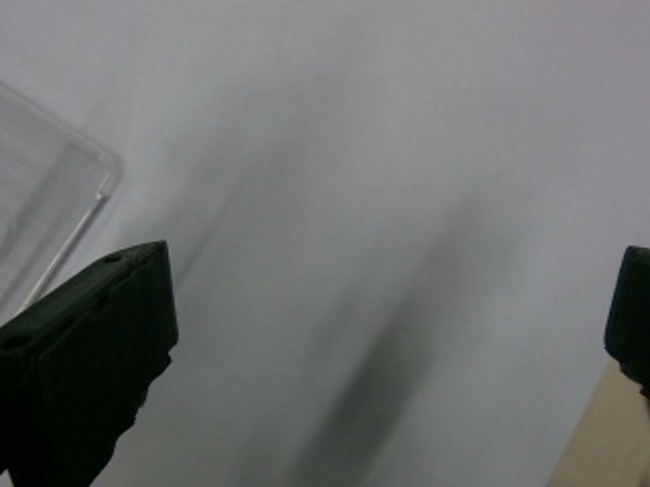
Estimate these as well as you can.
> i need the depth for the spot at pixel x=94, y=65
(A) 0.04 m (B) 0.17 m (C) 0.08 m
(B)
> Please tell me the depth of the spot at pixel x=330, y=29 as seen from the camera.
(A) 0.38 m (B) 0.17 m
(B)
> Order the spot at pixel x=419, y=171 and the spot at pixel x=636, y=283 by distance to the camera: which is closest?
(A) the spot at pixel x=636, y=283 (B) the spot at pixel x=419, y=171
(A)
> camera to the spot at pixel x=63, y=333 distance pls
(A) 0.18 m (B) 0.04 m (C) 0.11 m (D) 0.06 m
(D)
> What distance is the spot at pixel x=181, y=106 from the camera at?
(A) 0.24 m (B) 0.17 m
(B)
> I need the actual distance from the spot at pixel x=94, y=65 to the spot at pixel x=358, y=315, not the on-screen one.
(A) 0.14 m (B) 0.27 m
(A)
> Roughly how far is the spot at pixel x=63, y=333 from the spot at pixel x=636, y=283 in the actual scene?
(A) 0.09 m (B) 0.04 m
(A)
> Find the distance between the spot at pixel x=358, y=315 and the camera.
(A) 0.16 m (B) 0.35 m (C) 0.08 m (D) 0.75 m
(A)
